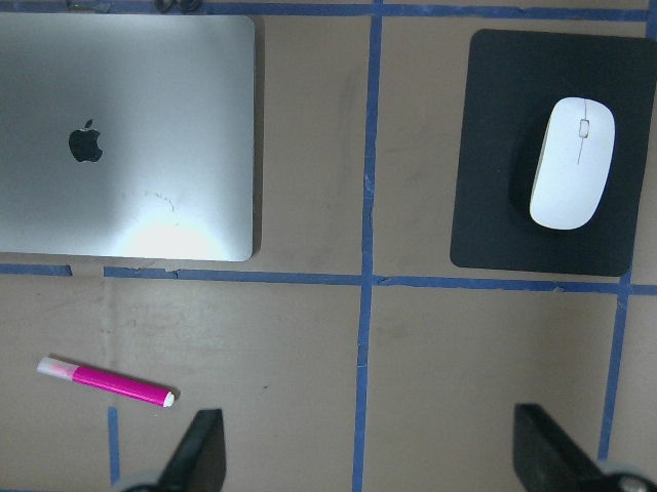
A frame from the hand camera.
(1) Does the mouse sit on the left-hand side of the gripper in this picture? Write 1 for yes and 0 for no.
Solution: 0
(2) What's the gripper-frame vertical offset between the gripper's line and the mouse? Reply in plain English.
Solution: The vertical component of the mouse's offset from the gripper axis, in the wrist image, is 13 centimetres up.
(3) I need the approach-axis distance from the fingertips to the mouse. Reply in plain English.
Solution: Along where the gripper points, the separation between its tips and the mouse is 25 centimetres.
